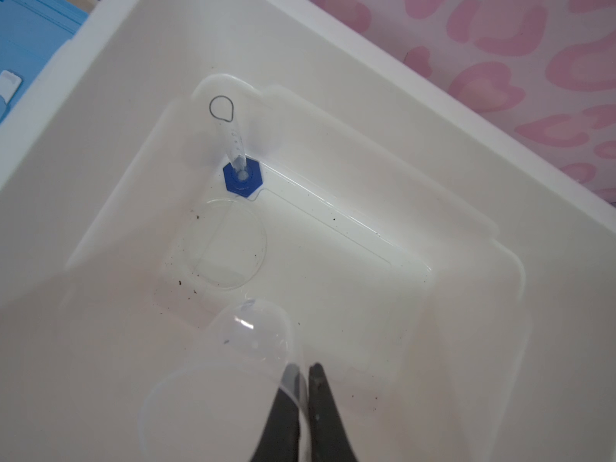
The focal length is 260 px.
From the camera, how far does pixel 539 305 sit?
0.20 meters

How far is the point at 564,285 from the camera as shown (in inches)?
7.44

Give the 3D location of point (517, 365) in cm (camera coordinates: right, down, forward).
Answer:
(15.2, 9.2, 19.1)

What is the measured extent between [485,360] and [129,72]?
0.978 ft

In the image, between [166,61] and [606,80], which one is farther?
[606,80]

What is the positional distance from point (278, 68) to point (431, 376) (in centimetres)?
27.5

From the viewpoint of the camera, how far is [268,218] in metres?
0.29

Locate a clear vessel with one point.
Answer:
(250, 340)

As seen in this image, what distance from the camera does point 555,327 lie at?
18.4 centimetres

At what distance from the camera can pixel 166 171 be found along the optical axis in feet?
0.63

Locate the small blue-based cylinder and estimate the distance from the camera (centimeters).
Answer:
(242, 178), 28.2 centimeters

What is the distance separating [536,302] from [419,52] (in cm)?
23.9

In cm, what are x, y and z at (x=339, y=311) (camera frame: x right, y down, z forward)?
(3.5, 8.4, 28.9)

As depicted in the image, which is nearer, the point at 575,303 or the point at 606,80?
the point at 575,303

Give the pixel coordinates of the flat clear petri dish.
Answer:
(224,245)

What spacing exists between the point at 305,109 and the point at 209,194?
0.15 m

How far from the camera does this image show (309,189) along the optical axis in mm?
298

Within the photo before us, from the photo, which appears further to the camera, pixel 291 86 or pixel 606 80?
pixel 606 80

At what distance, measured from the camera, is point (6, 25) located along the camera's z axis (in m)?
0.26

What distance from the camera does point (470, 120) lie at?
0.14m
